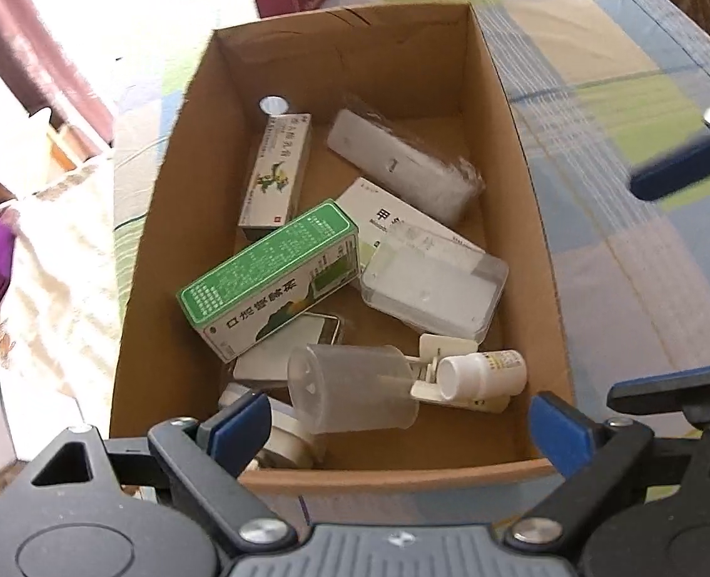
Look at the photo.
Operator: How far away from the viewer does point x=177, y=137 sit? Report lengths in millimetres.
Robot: 281 mm
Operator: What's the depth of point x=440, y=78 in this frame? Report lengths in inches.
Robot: 14.9 in
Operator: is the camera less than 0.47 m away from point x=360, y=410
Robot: Yes
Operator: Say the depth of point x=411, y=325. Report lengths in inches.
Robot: 12.4 in
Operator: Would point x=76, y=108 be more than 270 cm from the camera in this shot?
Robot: No
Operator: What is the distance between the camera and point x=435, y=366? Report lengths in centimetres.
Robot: 27.4 cm
